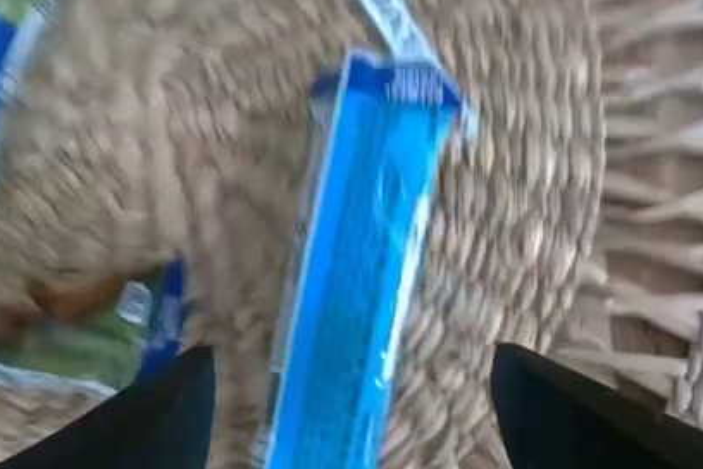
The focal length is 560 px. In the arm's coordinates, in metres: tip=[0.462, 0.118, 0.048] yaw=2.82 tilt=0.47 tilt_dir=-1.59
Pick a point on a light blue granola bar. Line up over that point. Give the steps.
Light blue granola bar: pixel (348, 304)
Where the gripper would land: (365, 357)
Offset right in the picture ≈ -0.003 m
Offset up in the picture ≈ 0.013 m
Picture right, in the arm's axes = (cos(yaw), sin(yaw)) = (cos(2.82), sin(2.82)) = (-0.949, 0.316)
Picture up, in the arm's axes = (-sin(yaw), cos(yaw)) = (-0.316, -0.949)
Move = offset right × picture right + offset up × picture up = -0.003 × (-0.949, 0.316) + 0.013 × (-0.316, -0.949) = (-0.001, -0.013) m
Goal = tip + move = (0.462, 0.118) + (-0.001, -0.013) = (0.461, 0.105) m
Distance to move = √((-0.001)² + (-0.013)²) = 0.013 m
Lined up already (within 0.02 m)? 0.013 < 0.02, so yes
